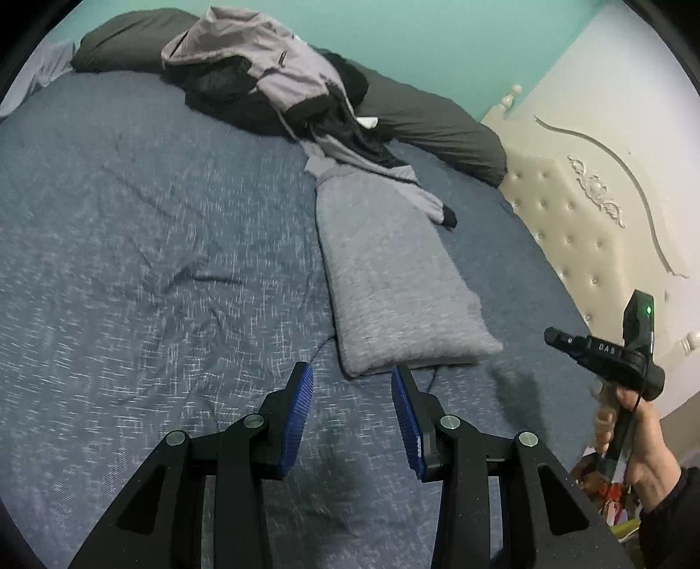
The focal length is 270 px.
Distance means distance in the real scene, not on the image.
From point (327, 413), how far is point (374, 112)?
33.36 inches

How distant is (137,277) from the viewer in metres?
0.195

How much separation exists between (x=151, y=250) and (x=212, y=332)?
0.367 ft

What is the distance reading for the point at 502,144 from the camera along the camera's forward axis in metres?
0.980

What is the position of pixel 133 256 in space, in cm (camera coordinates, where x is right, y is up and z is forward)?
(-21.7, 4.3, 20.1)

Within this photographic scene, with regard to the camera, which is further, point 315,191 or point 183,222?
point 315,191

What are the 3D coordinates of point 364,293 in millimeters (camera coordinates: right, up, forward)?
(12, 7, 281)

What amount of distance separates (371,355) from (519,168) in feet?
3.840

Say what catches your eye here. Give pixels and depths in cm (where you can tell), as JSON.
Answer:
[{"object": "blue bedspread", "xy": [131, 263], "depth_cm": 19.7}, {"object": "grey garment", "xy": [394, 272], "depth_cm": 30.9}, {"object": "cream padded headboard", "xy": [591, 228]}]

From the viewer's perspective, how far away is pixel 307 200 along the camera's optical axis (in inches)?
15.02

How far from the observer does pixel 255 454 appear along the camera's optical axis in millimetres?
63

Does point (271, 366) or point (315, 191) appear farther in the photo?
point (315, 191)

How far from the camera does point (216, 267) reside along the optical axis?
0.247m

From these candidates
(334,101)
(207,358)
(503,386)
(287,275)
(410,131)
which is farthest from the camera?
(410,131)

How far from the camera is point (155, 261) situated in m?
0.212

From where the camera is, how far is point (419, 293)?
0.303 m

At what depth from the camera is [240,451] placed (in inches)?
2.37

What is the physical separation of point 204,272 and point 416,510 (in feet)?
1.024
